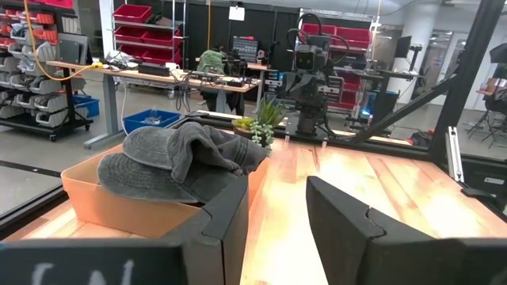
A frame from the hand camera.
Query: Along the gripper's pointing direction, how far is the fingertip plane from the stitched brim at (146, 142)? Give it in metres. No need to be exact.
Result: Approximately 0.21 m.
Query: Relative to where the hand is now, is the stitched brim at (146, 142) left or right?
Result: From what I can see, left.
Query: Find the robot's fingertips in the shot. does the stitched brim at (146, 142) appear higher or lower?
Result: In the shot, the stitched brim at (146, 142) appears higher than the robot's fingertips.
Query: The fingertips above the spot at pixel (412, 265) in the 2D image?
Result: Yes.
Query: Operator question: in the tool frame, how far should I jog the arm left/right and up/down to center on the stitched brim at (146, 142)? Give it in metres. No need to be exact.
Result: Shift 0.15 m to the left and 0.05 m down.
